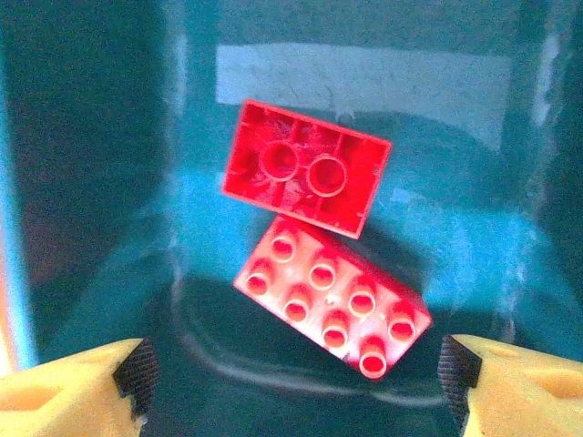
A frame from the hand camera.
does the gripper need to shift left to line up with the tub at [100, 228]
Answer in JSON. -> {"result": true}
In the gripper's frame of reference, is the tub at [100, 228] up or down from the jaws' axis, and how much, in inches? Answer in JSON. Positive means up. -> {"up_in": 0.8}
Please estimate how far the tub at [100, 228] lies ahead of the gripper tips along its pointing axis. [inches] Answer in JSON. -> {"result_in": 1.3}
